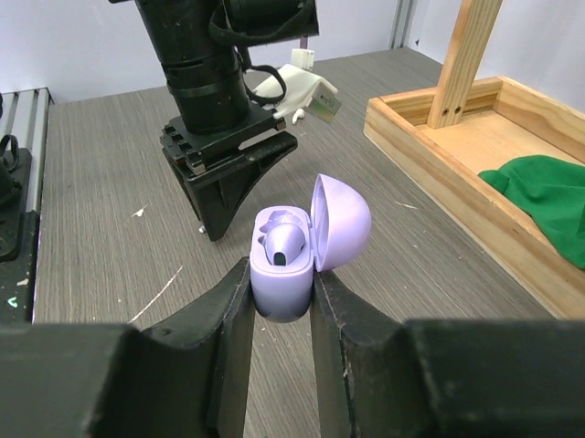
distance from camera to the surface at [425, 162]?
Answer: 16 inches.
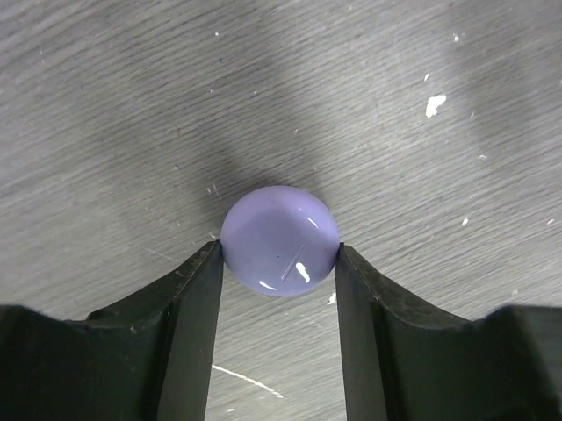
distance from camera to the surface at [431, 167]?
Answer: 6 inches.
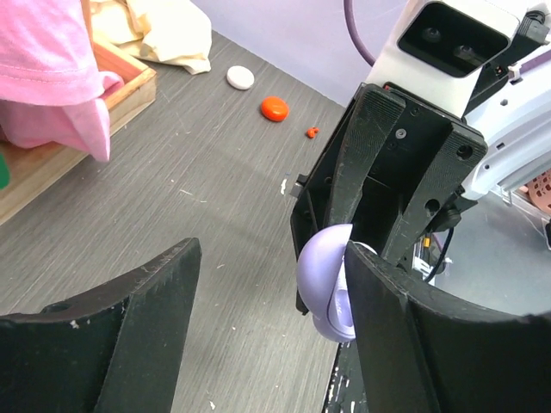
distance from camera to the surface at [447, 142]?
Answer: 7 inches.
